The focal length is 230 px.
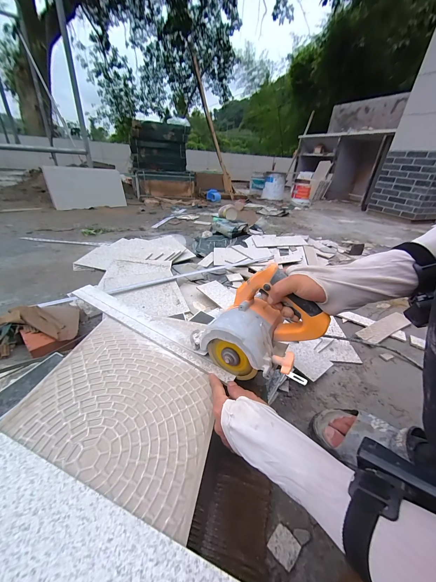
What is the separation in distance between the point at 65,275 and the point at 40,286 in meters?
0.12

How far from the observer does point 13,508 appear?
0.25 metres

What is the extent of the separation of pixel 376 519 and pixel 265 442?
0.11 metres

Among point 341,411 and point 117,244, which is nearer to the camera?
point 341,411

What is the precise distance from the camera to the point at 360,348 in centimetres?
71.4

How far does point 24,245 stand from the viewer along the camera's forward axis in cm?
115.9

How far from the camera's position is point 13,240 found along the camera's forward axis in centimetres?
120.1

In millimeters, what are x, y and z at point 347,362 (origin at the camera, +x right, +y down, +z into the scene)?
(365, 202, 648)

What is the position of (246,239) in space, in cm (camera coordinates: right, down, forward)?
(18.2, -33.0, 148.8)

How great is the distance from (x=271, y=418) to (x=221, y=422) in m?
0.07

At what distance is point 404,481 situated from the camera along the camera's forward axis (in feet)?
0.71

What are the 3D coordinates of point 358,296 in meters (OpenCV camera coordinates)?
(0.205, 0.008, 0.336)

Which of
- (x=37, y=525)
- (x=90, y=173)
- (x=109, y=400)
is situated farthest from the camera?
(x=90, y=173)

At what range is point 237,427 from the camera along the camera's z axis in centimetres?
30.1

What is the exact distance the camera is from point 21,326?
1.917ft

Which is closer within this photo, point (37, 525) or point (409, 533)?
point (409, 533)

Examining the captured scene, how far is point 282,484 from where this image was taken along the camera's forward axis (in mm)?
248

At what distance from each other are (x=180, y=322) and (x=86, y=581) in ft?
1.30

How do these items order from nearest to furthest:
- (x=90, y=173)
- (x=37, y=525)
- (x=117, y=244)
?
(x=37, y=525) → (x=117, y=244) → (x=90, y=173)

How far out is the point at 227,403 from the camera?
0.33 metres

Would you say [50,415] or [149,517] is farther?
[50,415]

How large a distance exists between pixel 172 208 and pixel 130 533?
2422mm

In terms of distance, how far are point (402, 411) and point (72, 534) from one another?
643mm
